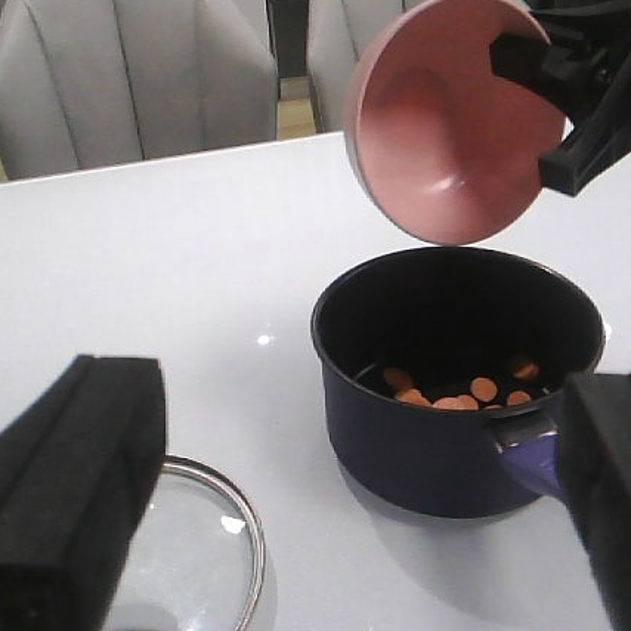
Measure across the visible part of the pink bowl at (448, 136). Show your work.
True size ≈ 13.1 cm
Edges: (427, 2), (479, 239)
Apparent size = sqrt((479 - 427)^2 + (239 - 2)^2) = 243 px
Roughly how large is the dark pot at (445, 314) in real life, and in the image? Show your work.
True size ≈ 17.3 cm
Edges: (381, 497), (494, 251)
Apparent size = sqrt((494 - 381)^2 + (497 - 251)^2) = 271 px
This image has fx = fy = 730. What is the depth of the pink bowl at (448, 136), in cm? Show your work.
Depth = focal length * true size / apparent size = 730 * 13.1 / 243 = 39.4 cm
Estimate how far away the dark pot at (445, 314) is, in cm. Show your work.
Depth = focal length * true size / apparent size = 730 * 17.3 / 271 = 46.6 cm
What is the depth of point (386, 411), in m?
0.376
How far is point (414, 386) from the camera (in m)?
0.502
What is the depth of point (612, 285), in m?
0.614
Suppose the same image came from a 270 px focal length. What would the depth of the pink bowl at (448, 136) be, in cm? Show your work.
Depth = focal length * true size / apparent size = 270 * 13.1 / 243 = 14.6 cm
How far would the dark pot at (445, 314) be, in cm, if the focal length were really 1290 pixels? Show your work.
Depth = focal length * true size / apparent size = 1290 * 17.3 / 271 = 82.4 cm
